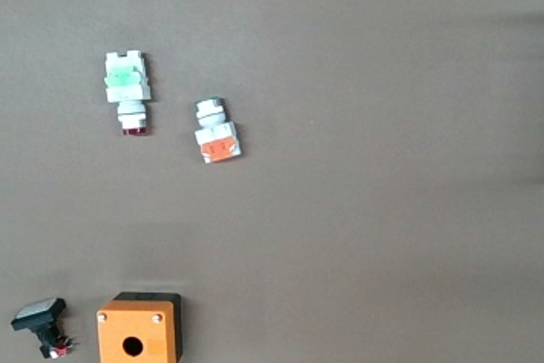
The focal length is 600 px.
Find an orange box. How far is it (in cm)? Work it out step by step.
Pixel: (138, 327)
Endpoints: (98, 336), (181, 336)
Span in the image = 181 − 98 = 83 px
Real span ≈ 8.5 cm
Distance = focal length × real span ÷ span in the image = 600 × 8.5 ÷ 83 = 61.4 cm
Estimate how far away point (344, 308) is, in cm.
65.6
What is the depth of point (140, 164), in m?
0.638
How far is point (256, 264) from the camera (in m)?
0.652
